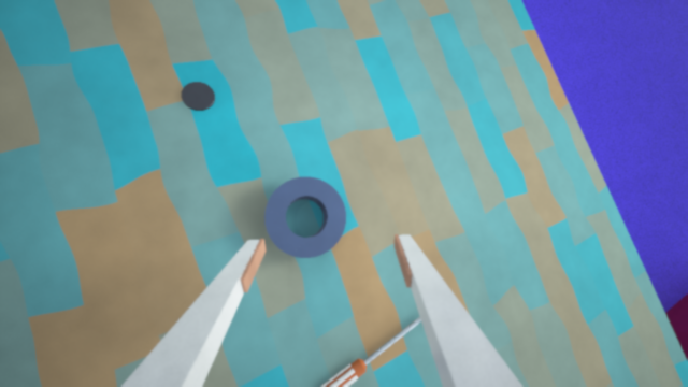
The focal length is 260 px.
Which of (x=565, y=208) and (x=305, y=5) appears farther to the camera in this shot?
(x=565, y=208)

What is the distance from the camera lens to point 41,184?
176 millimetres

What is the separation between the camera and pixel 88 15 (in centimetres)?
20.1

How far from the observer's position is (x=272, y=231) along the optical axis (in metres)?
0.19

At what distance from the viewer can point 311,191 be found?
0.20 meters

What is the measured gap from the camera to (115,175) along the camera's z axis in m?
0.19

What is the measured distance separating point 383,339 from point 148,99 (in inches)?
10.54

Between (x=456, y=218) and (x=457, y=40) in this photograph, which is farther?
(x=457, y=40)

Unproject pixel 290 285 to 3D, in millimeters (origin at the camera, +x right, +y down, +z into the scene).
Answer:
(-42, 73, 207)

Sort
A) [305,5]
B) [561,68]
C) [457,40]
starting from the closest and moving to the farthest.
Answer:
[305,5], [457,40], [561,68]

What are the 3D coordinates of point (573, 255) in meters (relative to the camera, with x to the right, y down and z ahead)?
(0.252, 0.068, 0.288)

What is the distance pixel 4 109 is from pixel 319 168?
0.716 feet

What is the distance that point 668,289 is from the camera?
164.2 centimetres

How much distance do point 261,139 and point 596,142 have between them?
7.454 ft

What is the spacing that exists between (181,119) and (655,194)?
271.8 cm

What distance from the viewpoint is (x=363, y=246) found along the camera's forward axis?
227 millimetres

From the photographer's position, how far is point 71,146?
0.604 ft
